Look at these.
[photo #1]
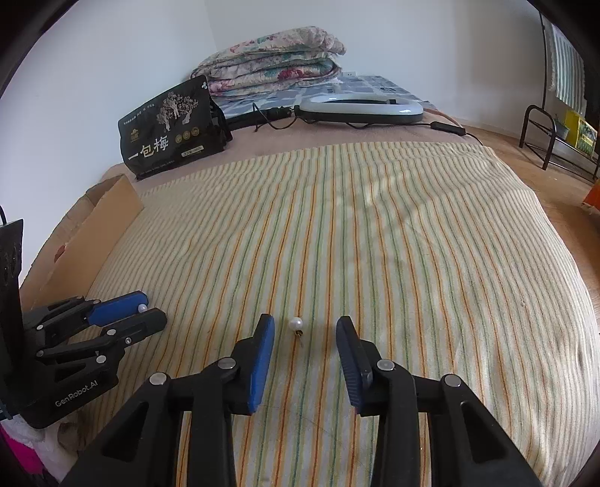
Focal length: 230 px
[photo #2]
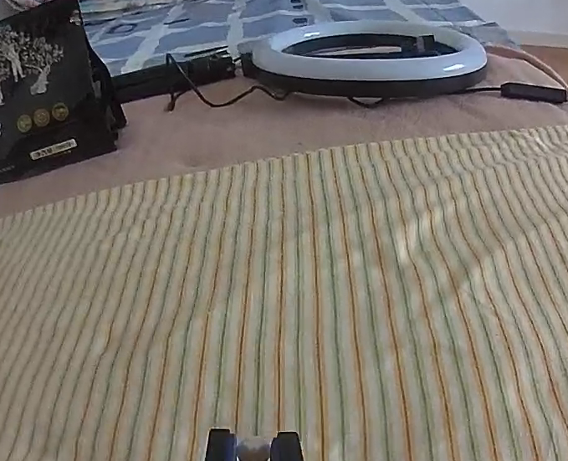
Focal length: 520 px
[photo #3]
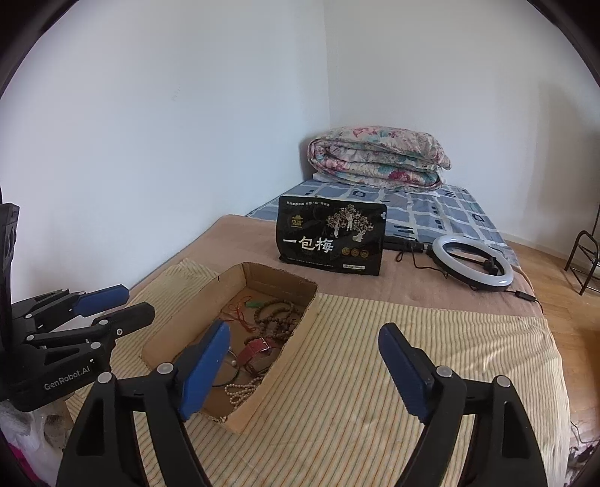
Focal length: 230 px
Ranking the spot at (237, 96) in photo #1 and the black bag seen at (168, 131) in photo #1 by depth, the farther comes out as the spot at (237, 96) in photo #1.
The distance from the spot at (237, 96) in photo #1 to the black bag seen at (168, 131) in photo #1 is 0.783 m.
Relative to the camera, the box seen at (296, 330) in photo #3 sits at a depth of 0.292 m.
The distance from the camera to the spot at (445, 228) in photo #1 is 0.160 m.
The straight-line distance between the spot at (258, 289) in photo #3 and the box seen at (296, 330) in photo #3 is 0.168 m.
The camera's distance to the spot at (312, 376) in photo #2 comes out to 0.230 m.
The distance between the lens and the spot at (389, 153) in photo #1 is 0.244 m.
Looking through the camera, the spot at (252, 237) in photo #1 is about 0.187 m away.
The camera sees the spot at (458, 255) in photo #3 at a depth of 0.511 m.
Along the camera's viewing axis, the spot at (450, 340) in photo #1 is 0.108 m out.
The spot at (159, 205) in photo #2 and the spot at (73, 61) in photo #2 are 0.179 m apart.
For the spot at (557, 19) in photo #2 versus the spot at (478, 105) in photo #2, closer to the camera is the spot at (478, 105) in photo #2.
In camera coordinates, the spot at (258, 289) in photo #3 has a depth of 0.438 m.
